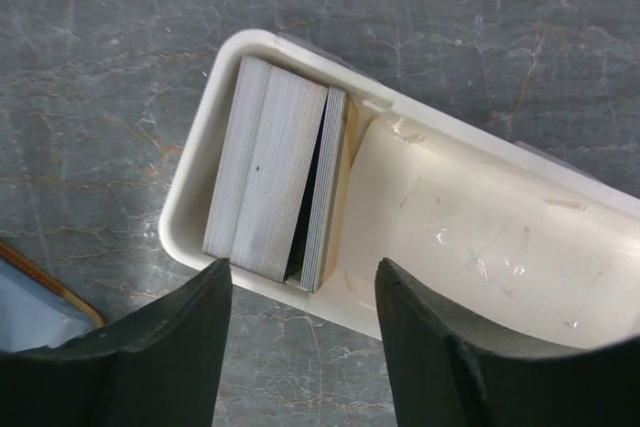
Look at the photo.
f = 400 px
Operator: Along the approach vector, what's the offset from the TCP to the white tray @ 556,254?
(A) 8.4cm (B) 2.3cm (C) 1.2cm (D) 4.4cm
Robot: D
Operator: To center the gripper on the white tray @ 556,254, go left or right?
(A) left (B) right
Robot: B
